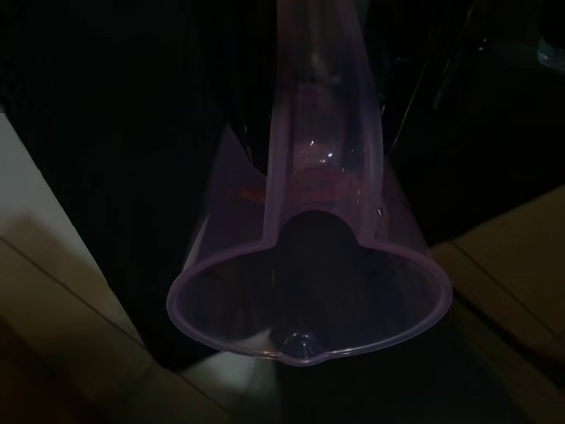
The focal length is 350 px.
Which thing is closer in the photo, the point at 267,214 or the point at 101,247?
the point at 267,214

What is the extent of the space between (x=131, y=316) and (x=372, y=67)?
2.592ft

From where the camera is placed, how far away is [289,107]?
0.077m

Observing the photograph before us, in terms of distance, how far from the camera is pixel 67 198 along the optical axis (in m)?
0.660

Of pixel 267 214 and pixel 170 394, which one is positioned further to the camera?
pixel 170 394

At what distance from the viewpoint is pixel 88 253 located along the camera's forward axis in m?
0.690

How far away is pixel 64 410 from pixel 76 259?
330 mm

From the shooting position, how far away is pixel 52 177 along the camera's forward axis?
654 mm

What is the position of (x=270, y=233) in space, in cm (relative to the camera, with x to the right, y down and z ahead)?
(-0.3, 0.4, 8.6)

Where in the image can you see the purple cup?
(304,265)

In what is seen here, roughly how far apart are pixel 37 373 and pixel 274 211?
92.2cm

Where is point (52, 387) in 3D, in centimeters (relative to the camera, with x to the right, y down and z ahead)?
(-50.9, 37.3, 75.7)

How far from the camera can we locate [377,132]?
76 mm

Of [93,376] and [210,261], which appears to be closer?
[210,261]

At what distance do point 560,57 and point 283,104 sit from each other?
2.386 feet

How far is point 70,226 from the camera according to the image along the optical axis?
673 millimetres

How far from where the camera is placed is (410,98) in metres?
0.072

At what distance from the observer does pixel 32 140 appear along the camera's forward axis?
646 millimetres
